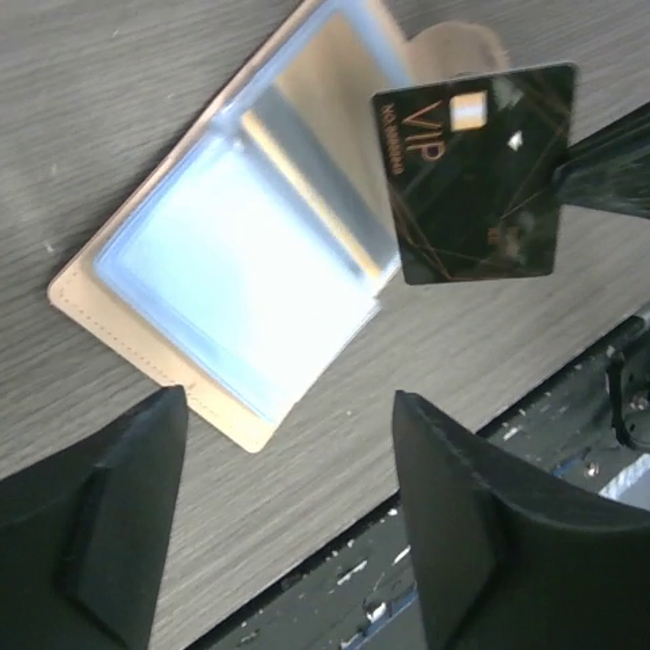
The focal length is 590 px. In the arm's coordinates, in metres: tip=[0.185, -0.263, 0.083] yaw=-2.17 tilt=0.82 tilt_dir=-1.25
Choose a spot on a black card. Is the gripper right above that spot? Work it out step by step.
Black card: pixel (475, 169)
Spot straight below the gripper: (186, 340)
Error right in the picture: about 0.071 m
Error up in the picture: about 0.057 m
Picture right, in the arm's axes = (cos(yaw), sin(yaw)) = (cos(-2.17), sin(-2.17)) = (-0.564, -0.826)
Picture up, in the arm's axes = (-sin(yaw), cos(yaw)) = (0.826, -0.564)
Move = error right * picture right + error up * picture up = 0.071 * (-0.564, -0.826) + 0.057 * (0.826, -0.564) = (0.007, -0.091) m
Goal = tip + move = (0.185, -0.263) + (0.007, -0.091) = (0.192, -0.354) m
Length of the move = sqrt(0.007^2 + (-0.091)^2) = 0.091 m
Lined up (within 0.02 m)? 0.091 >= 0.02, so no
